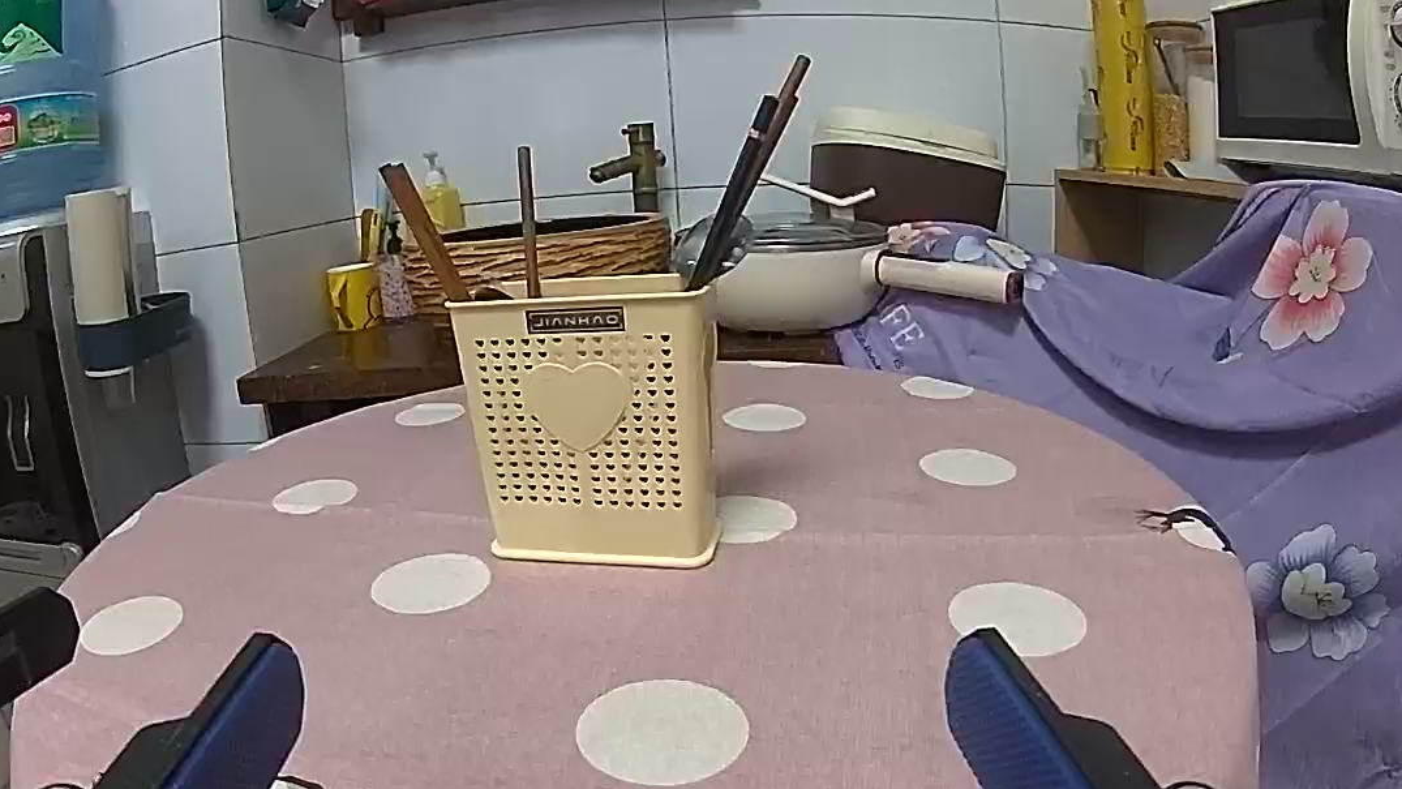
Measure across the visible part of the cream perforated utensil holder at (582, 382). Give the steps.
Physical size ~ 13.4 cm
Edges: (472, 427), (711, 419)
Apparent size = sqrt((711 - 472)**2 + (427 - 419)**2) = 239 px
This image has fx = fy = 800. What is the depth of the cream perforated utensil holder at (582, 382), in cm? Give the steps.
Distance = focal length * physical size / apparent size = 800 * 13.4 / 239 = 44.9 cm
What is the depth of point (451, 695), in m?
0.341
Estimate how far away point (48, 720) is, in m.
0.304
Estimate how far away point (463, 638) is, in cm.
38.7
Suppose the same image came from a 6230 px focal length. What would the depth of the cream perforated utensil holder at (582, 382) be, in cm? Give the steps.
Distance = focal length * physical size / apparent size = 6230 * 13.4 / 239 = 349.3 cm
